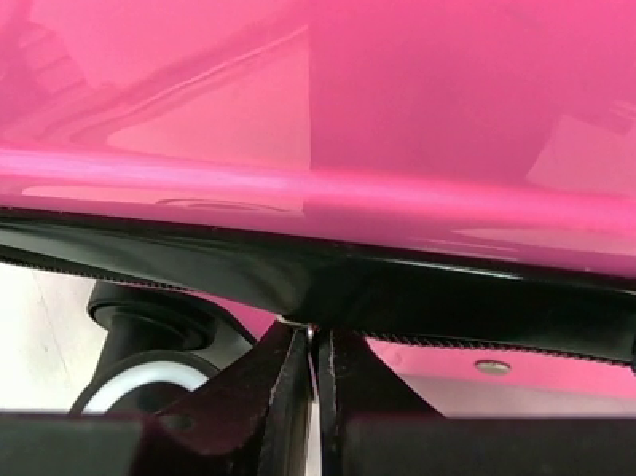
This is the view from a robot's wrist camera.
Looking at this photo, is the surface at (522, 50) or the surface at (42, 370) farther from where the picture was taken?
The surface at (42, 370) lies farther out.
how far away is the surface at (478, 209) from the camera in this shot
Looks like 3.2 inches.
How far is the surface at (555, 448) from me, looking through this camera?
Roughly 1.3 inches.
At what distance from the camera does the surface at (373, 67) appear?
About 2.8 inches.
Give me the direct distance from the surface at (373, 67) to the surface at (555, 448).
Just about 2.0 inches.
